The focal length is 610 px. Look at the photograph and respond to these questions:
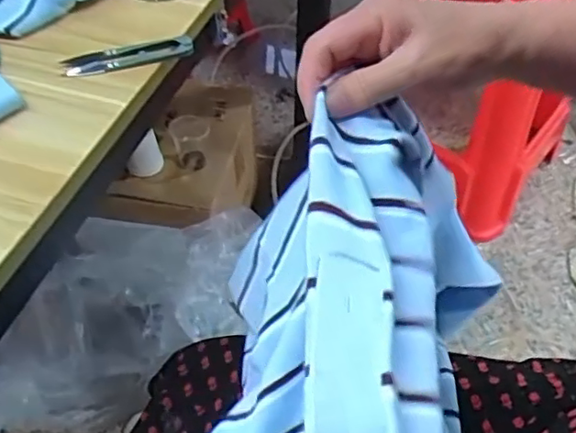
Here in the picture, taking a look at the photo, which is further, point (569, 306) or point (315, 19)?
point (315, 19)

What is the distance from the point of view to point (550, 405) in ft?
1.34

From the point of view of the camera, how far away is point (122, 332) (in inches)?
42.24

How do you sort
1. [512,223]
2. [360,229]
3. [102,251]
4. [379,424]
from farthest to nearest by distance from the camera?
[512,223] → [102,251] → [360,229] → [379,424]

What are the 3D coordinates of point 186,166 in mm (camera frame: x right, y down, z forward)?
(-177, -87, 1059)

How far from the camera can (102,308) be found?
1.07 m

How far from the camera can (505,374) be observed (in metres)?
0.45

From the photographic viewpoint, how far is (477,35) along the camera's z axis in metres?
0.31

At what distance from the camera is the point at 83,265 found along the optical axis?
1.00 metres

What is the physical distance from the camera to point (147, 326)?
1.02 metres

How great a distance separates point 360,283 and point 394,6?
15.5 cm

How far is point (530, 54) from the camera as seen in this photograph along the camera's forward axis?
1.050 ft

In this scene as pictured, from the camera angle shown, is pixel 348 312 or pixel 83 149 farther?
pixel 83 149

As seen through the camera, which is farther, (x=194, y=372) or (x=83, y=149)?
(x=194, y=372)

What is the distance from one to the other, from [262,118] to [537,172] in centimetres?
69.0

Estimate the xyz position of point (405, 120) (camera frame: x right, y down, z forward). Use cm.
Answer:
(7.4, -6.1, 38.4)

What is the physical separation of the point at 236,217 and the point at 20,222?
658 millimetres

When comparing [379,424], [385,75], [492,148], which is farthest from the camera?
[492,148]

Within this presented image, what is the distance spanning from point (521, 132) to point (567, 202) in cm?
28.7

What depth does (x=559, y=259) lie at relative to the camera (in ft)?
4.26

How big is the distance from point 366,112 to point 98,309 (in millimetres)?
856

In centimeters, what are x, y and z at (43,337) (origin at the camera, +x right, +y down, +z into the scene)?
(-41.0, 20.3, 102.0)

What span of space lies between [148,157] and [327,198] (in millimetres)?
822
